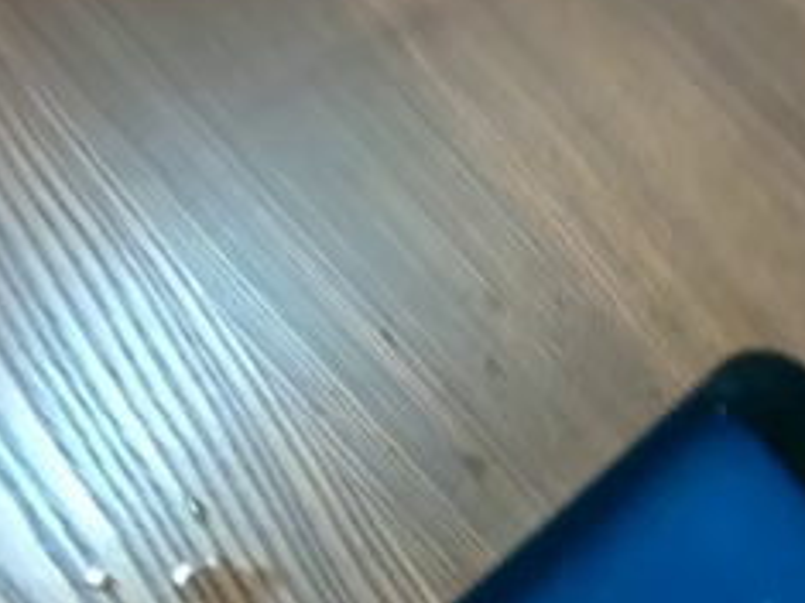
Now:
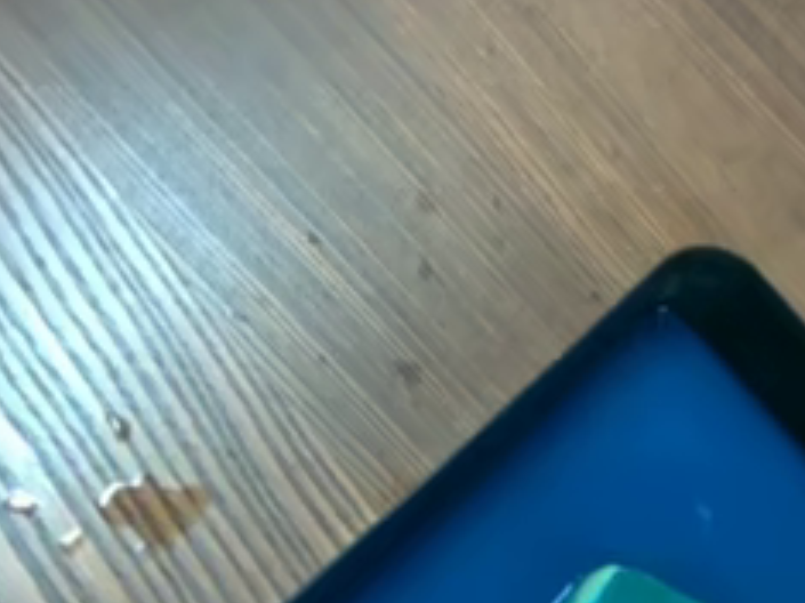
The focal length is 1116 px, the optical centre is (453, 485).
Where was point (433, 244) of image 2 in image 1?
[498, 342]
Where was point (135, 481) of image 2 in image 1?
[210, 562]
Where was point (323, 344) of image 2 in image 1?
[393, 435]
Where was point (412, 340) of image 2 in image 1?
[478, 434]
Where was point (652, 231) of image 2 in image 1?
[709, 331]
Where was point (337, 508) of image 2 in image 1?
[402, 594]
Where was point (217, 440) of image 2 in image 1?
[290, 525]
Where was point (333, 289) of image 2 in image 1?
[404, 383]
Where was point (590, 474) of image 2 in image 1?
[648, 566]
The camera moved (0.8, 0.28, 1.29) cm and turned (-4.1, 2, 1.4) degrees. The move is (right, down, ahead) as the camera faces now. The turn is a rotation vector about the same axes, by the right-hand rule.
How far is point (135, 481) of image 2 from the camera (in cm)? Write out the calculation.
Match in image 1: (210, 562)
Lens distortion: small
With the camera's turn undone = (210, 562) rotated by (4.1, -2, -1.4) degrees = (171, 489)
Disparity in x = 171 − 135 = 36 px
Pixels from centre = 171 − 453 = -282 px
Depth = (focal length × move right − pixels from centre × move ahead) ÷ disparity = (1116 × 0.8 − (-282) × 1.29) ÷ 36 = (892.8 − (-363.78)) ÷ 36 = 1256.58 ÷ 36 = 34.9 cm
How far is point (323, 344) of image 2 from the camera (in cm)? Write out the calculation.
Match in image 1: (393, 435)
Lens distortion: small
With the camera's turn undone = (393, 435) rotated by (4.1, -2, -1.4) degrees = (351, 356)
Disparity in x = 351 − 323 = 28 px
Pixels from centre = 351 − 453 = -102 px
Depth = (focal length × move right − pixels from centre × move ahead) ÷ disparity = (1116 × 0.8 − (-102) × 1.29) ÷ 28 = (892.8 − (-131.58)) ÷ 28 = 1024.38 ÷ 28 = 36.6 cm
